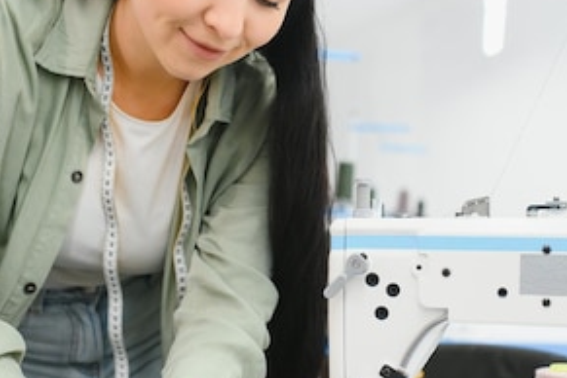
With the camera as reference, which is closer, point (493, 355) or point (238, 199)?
point (238, 199)

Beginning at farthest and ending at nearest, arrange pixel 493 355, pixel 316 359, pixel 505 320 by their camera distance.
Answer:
pixel 493 355 → pixel 316 359 → pixel 505 320

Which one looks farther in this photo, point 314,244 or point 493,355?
point 493,355

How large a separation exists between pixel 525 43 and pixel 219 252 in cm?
575

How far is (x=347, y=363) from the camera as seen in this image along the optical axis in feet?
3.86

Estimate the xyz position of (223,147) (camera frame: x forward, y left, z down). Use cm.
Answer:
(129, 8, -6)

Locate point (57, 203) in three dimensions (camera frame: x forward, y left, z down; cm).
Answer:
(120, 29, 2)

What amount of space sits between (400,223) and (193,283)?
28 centimetres

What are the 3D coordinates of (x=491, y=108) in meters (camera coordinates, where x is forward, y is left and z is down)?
(6.77, -1.54, -0.60)

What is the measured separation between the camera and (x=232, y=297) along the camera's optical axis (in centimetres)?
119

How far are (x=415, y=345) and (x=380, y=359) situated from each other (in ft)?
0.16

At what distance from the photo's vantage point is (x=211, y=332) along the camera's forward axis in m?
1.13

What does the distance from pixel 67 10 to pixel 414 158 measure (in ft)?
20.4

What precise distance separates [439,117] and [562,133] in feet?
3.42

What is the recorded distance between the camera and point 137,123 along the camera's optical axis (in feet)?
4.13

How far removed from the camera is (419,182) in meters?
7.22

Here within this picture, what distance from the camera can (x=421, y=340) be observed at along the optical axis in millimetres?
1174

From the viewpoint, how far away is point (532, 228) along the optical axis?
1113 mm

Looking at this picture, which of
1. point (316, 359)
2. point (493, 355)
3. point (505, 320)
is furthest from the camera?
point (493, 355)

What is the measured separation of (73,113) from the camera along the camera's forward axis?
1.20 m

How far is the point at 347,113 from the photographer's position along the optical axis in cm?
666

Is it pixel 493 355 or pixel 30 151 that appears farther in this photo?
pixel 493 355

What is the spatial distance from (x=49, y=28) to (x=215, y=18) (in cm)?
26
